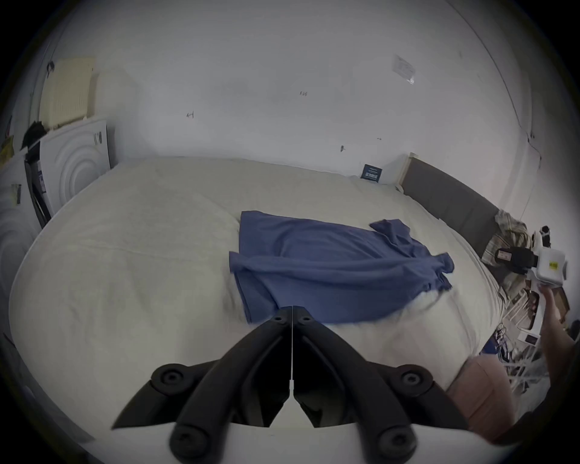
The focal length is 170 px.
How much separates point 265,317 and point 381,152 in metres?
1.323

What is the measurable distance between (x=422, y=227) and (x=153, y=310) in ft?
3.143

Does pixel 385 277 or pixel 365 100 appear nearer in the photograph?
pixel 385 277

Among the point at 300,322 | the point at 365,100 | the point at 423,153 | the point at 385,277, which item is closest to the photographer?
the point at 300,322

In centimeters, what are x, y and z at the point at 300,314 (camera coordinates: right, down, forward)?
(0.6, 5.0, 9.8)

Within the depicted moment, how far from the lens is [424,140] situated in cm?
103.2

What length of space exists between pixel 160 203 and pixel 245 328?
1.387ft

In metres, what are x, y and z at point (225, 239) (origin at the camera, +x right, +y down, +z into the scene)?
(-0.141, 0.014, 0.358)

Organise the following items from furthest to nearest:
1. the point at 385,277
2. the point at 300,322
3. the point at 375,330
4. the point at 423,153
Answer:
the point at 423,153, the point at 385,277, the point at 375,330, the point at 300,322

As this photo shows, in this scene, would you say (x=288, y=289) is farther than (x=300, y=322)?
Yes

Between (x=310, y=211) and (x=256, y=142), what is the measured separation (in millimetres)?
671

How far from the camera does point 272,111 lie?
833 millimetres

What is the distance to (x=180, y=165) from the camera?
0.664 meters

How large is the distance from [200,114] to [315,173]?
77.3 centimetres

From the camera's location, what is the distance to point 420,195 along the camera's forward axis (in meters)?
0.968

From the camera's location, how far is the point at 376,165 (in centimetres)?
114.2

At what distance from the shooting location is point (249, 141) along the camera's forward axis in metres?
0.922

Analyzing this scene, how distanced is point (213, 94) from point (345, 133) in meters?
0.851

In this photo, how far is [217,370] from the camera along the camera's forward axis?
4.7 cm

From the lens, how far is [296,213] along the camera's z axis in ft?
1.681

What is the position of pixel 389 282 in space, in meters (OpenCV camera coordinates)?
(0.223, 0.113, 0.335)

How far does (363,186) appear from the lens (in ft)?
3.095

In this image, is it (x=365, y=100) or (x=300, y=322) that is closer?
(x=300, y=322)
